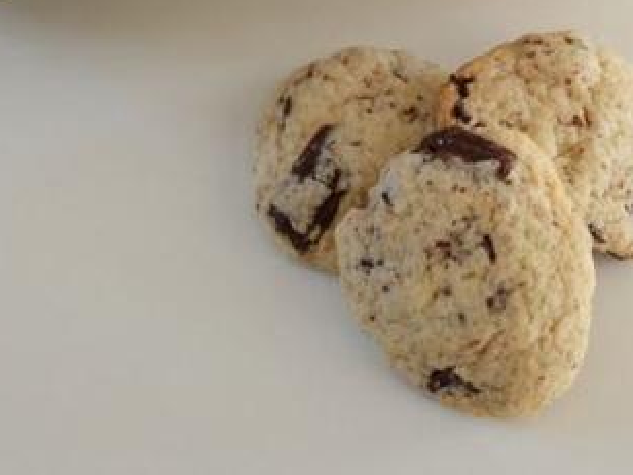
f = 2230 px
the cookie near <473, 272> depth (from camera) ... 49.9 centimeters
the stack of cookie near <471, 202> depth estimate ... 50.1 centimeters
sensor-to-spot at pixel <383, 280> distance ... 50.8 centimeters
